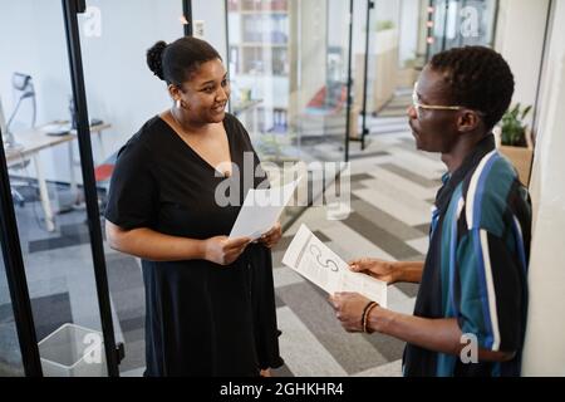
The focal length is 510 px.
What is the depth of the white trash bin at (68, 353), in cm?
215.2
